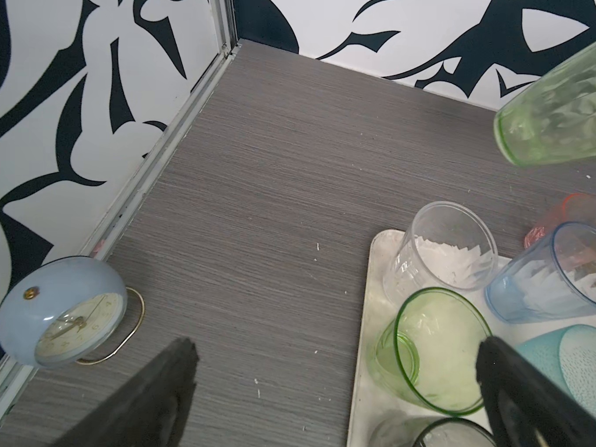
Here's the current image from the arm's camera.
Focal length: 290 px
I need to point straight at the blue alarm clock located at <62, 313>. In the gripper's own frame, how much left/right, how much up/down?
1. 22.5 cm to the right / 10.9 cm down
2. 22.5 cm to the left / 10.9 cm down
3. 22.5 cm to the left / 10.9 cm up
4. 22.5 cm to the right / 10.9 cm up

2

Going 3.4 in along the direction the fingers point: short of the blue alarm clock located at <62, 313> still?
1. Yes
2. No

1

